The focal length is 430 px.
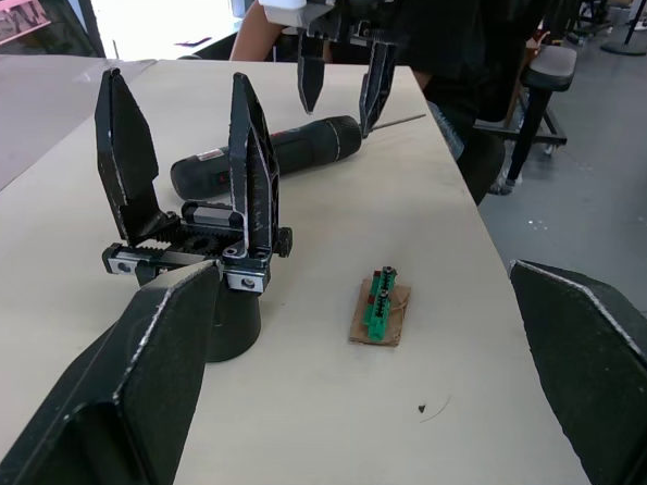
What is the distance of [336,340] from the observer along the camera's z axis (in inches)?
9.34

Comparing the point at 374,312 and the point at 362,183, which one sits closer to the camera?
the point at 374,312

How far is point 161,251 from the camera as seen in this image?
0.656 feet

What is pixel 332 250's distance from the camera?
0.30 m

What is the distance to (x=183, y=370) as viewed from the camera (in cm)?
7.7

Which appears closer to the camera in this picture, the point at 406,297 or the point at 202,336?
the point at 202,336

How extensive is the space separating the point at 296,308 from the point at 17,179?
1.007 ft

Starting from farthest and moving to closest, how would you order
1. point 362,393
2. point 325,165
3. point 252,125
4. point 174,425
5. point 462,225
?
point 325,165
point 462,225
point 362,393
point 252,125
point 174,425

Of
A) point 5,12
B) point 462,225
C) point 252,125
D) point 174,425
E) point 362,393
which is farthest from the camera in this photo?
point 5,12

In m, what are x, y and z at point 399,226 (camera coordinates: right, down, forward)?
(0.058, -0.012, 0.322)

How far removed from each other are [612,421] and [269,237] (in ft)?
0.49

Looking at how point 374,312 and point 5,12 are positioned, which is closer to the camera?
point 374,312

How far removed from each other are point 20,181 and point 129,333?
0.41 meters

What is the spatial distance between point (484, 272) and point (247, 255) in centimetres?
16.5

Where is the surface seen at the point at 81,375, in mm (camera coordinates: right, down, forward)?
(-35, 19, 61)

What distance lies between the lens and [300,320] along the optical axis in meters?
0.25

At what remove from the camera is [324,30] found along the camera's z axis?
303 mm

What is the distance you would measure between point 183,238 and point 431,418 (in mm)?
150

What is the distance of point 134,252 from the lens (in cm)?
19.9

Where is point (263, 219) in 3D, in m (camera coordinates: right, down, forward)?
(-0.026, -0.010, 0.189)

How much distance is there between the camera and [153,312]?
0.232 feet

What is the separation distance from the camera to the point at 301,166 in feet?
1.23

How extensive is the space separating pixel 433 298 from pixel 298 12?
199mm
